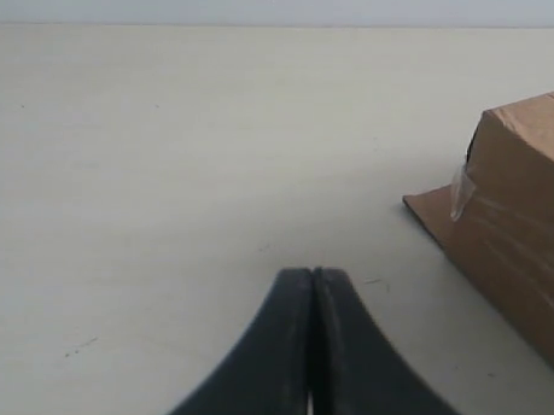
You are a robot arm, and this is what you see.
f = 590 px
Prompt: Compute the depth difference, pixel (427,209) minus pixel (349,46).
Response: about -211 mm

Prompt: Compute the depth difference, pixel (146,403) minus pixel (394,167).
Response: about -141 mm

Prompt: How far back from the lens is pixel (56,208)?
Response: about 402 mm

